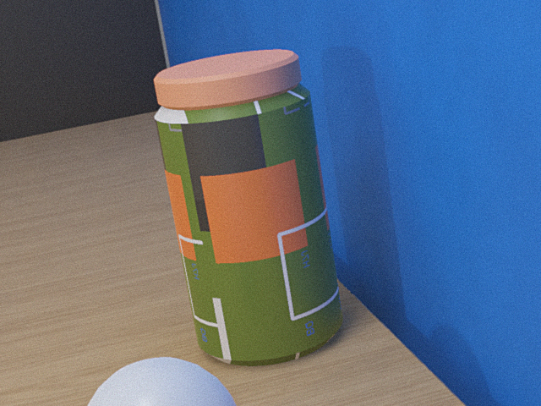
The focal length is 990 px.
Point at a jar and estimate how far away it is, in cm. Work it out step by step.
Pixel: (248, 205)
Edges: (224, 55), (275, 363)
Size in pixels = √((275 - 224)² + (363 - 55)²) = 312 px
True size ≈ 15.7 cm
Depth = focal length · true size / size in pixels = 990 · 15.7 / 312 = 49.8 cm
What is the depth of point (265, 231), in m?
0.467
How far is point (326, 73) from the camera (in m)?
0.582
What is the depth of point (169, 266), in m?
0.660
